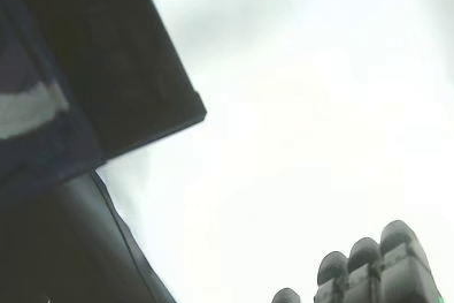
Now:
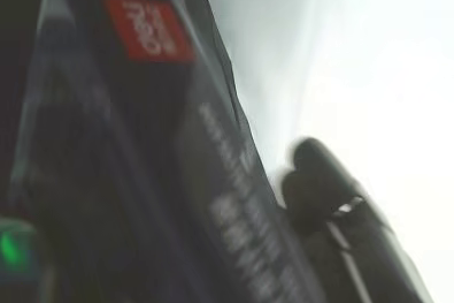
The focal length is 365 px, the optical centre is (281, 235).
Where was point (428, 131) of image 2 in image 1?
[231, 192]
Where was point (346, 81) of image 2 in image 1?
[178, 174]
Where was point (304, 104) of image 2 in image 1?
[159, 196]
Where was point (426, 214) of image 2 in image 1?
[253, 247]
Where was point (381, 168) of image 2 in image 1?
[217, 225]
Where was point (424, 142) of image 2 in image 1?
[232, 199]
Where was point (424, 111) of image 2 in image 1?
[224, 180]
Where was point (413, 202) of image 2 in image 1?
[243, 242]
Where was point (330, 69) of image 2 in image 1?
[166, 169]
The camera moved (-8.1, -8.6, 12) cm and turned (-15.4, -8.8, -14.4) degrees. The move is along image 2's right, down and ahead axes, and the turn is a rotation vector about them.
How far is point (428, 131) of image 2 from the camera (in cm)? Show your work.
Match in image 1: (231, 192)
Lens distortion: small
With the camera's turn undone = (231, 192) rotated by (15.4, 8.8, 14.4) degrees = (312, 83)
Parallax in x = 312 - 428 = -116 px
Pixels from centre = 312 - 281 = 31 px
Depth = (focal length × move right - pixels from centre × move ahead) / parallax = (365 × (-8.1) - 31 × 12) / (-116) = (-2956.5 - 372) / (-116) = -3328.5 / (-116) = 28.7 cm
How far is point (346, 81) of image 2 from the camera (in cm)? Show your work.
Match in image 1: (178, 174)
Lens distortion: small
With the camera's turn undone = (178, 174) rotated by (15.4, 8.8, 14.4) degrees = (262, 51)
Parallax in x = 262 - 346 = -84 px
Pixels from centre = 262 - 281 = -19 px
Depth = (focal length × move right - pixels from centre × move ahead) / parallax = (365 × (-8.1) - (-19) × 12) / (-84) = (-2956.5 - (-228)) / (-84) = -2728.5 / (-84) = 32.5 cm
